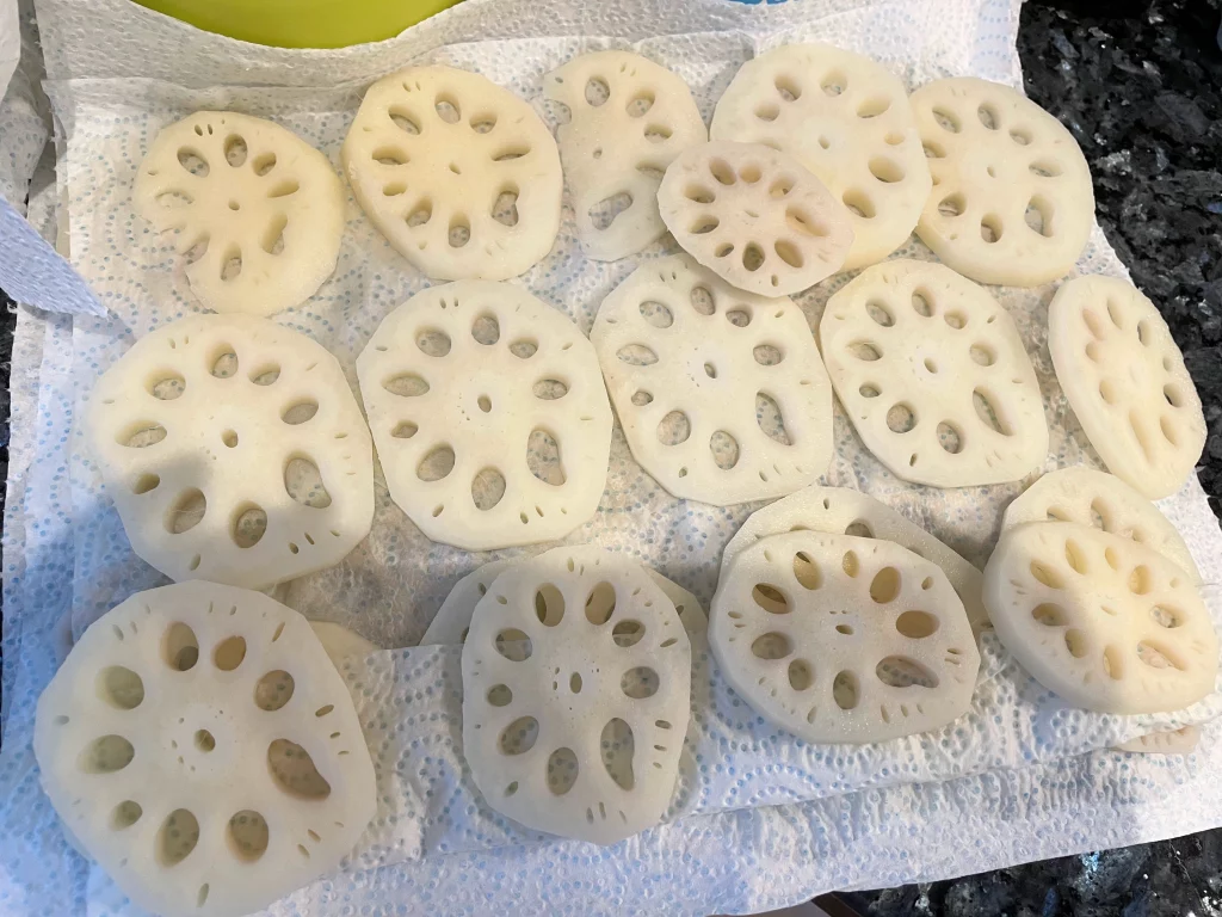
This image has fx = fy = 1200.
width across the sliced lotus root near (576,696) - 5 centimeters.
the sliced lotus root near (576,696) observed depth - 28 centimeters.
